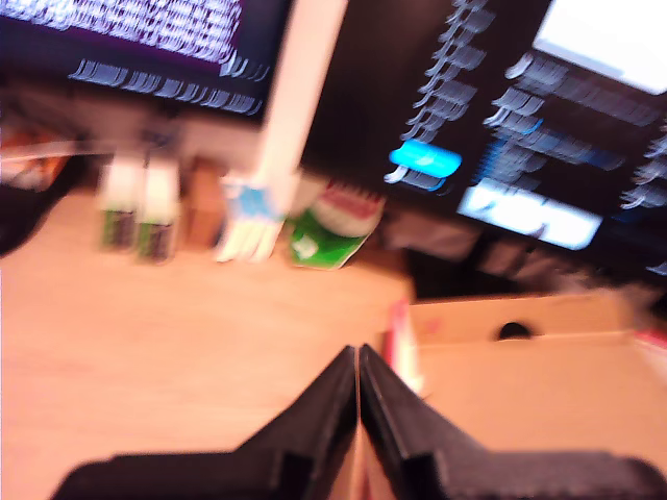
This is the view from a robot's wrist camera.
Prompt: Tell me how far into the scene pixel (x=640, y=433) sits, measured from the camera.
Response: 353 mm

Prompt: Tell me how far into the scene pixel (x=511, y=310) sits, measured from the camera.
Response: 463 mm

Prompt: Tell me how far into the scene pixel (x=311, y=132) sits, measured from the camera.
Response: 501 mm

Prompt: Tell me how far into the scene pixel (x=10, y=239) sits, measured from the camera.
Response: 425 mm

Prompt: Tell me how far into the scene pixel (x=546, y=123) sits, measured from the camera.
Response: 494 mm

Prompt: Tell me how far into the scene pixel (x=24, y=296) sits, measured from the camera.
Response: 386 mm

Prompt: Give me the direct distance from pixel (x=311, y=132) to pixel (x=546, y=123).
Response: 246 mm

